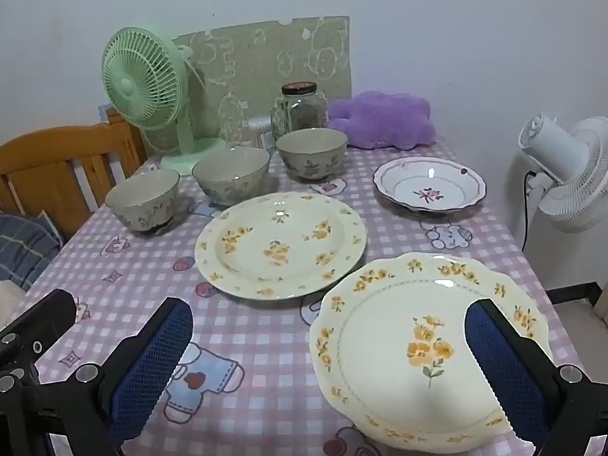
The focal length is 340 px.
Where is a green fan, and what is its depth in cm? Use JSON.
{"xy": [144, 78], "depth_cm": 49.5}
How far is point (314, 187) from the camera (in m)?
0.562
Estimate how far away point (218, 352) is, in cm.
29.1
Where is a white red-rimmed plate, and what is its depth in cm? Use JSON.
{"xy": [417, 183], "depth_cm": 53.9}
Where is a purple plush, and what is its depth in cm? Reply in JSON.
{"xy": [374, 119], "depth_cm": 66.4}
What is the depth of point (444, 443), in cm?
17.5
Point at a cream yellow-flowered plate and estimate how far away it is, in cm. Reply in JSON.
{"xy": [395, 365], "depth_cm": 26.5}
